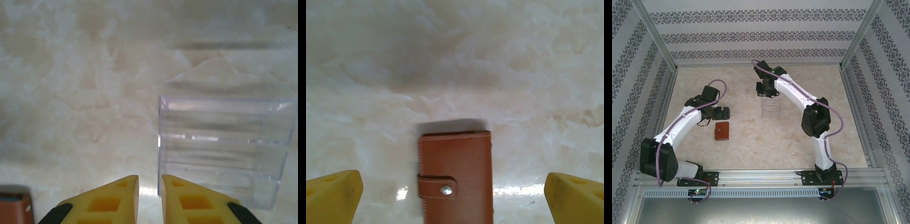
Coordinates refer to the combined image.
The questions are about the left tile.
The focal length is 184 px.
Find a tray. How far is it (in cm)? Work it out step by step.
Position in the image: (223, 149)
Edge pixels: (158, 150), (287, 154)
Size in pixels = √((287 - 158)² + (154 - 150)²) = 129 px
Physical size ≈ 14.0 cm
Distance from the camera = focal length × physical size / size in pixels = 184 × 14.0 / 129 = 20.0 cm
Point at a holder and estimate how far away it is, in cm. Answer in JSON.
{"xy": [14, 210], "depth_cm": 24.6}
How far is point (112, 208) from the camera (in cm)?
7.2
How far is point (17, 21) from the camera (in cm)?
22.6
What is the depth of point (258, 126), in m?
0.20
